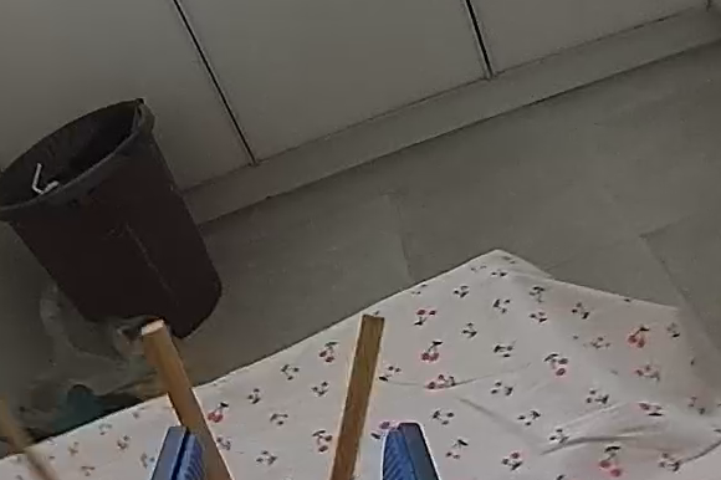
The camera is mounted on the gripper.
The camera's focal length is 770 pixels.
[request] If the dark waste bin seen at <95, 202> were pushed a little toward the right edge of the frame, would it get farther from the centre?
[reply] no
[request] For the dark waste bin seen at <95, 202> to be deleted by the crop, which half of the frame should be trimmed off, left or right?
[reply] left
